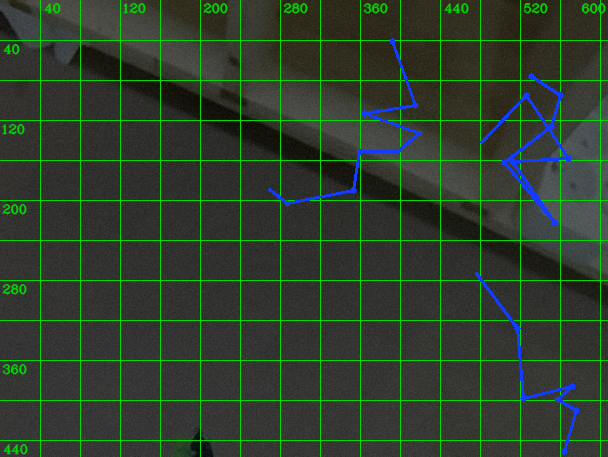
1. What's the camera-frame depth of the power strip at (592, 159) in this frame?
0.518 m.
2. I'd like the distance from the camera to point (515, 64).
0.562 m.
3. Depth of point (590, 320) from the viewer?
0.567 m.
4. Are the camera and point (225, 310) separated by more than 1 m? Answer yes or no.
No.
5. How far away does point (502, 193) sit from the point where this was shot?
0.493 m.
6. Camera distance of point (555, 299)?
0.568 m.
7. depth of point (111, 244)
0.538 m.
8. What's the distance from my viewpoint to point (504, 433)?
0.524 m.
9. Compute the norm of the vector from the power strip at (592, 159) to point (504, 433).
0.216 m.
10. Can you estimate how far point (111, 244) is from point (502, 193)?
0.284 m.
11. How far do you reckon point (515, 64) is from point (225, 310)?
0.294 m.
